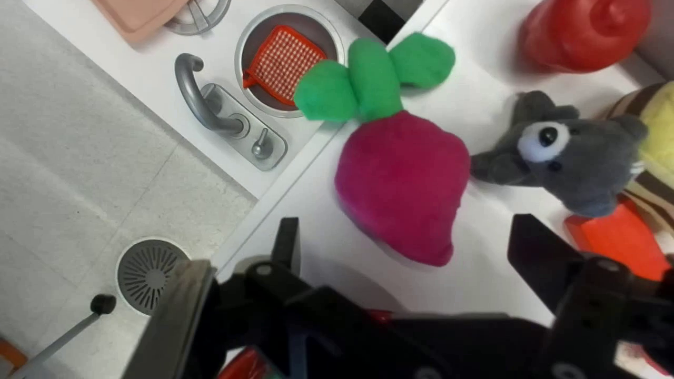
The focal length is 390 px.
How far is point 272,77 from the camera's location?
61.5cm

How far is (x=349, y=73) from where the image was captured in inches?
7.56

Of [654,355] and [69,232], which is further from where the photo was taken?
[69,232]

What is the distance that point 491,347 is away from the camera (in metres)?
0.086

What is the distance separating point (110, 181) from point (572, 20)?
46.78 inches

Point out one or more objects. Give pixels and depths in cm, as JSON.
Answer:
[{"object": "purple toy", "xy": [403, 179], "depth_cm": 16.9}]

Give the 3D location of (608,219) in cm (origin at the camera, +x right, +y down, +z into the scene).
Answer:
(13.6, 1.5, 19.3)

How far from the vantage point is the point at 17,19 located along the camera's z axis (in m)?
1.048

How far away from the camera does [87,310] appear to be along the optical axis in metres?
1.146

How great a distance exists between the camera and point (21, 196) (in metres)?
1.105

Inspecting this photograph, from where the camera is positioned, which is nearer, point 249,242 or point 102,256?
point 249,242

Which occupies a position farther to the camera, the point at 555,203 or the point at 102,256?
the point at 102,256

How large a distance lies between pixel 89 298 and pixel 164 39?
91.3 centimetres

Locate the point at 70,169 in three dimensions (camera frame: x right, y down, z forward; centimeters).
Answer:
(-75.0, -5.5, 109.1)

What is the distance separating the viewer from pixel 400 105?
0.610ft

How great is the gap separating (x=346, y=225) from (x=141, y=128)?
3.378ft

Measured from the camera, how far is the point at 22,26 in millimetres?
1049

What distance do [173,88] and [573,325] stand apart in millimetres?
617
